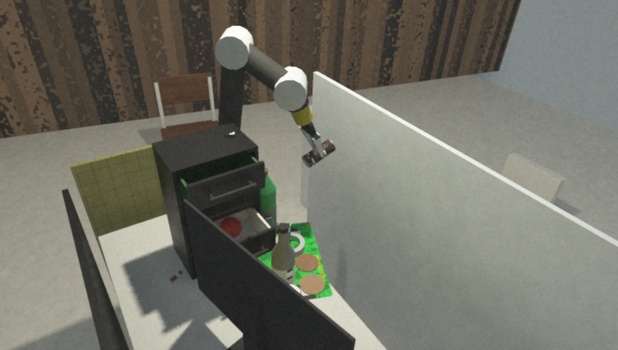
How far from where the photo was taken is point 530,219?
105.9 cm

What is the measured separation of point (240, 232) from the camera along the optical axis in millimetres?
1402

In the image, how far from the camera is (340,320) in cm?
127.0

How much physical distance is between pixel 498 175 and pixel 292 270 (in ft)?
2.198

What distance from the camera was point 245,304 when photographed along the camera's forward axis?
973mm

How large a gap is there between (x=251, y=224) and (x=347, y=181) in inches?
20.14

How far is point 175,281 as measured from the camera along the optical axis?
4.499ft

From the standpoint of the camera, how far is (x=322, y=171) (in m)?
1.911

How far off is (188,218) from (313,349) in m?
0.466

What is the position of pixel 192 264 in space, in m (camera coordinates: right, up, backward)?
(-0.392, -0.301, -1.343)

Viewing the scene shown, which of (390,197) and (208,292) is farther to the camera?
(390,197)

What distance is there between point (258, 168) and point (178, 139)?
286 millimetres

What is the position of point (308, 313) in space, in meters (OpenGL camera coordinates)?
(-0.001, -0.277, -0.795)

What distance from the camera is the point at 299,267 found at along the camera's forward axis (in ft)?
4.718

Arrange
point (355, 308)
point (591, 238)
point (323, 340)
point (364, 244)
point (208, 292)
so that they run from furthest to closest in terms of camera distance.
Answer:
point (355, 308) > point (364, 244) > point (208, 292) > point (591, 238) > point (323, 340)

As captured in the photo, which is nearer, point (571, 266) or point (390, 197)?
point (571, 266)

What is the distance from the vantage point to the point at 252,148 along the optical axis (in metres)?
1.247
